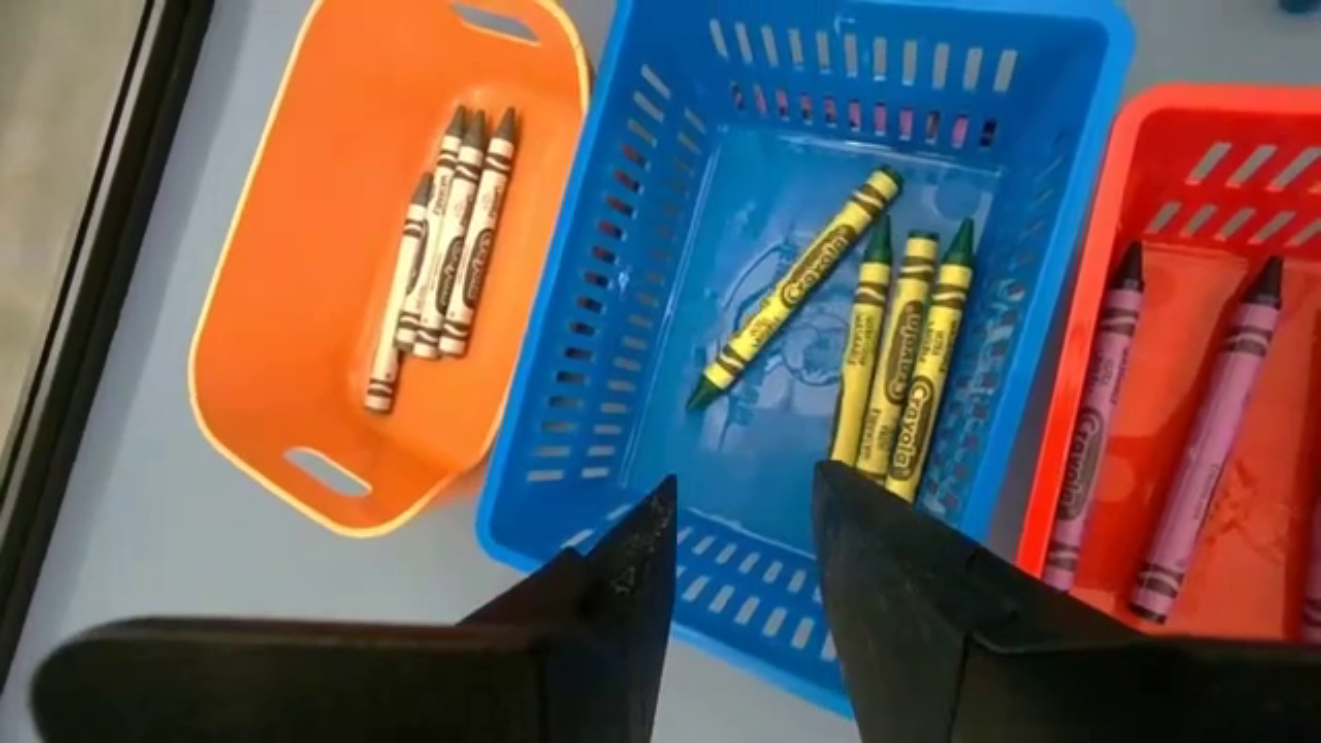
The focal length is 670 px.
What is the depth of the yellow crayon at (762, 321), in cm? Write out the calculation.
True span ≈ 9.0 cm
Edges: (688, 408), (894, 171)
Apparent span = √((894 - 688)² + (408 - 171)²) = 314 px
Distance = focal length × true span / apparent span = 670 × 9.0 / 314 = 19.2 cm
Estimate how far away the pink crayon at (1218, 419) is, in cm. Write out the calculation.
True span ≈ 9.1 cm
Edges: (1146, 618), (1277, 258)
Apparent span = √((1277 - 1146)² + (618 - 258)²) = 383 px
Distance = focal length × true span / apparent span = 670 × 9.1 / 383 = 15.9 cm
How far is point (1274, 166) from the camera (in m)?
0.131
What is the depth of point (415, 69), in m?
0.227
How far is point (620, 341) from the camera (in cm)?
19.9
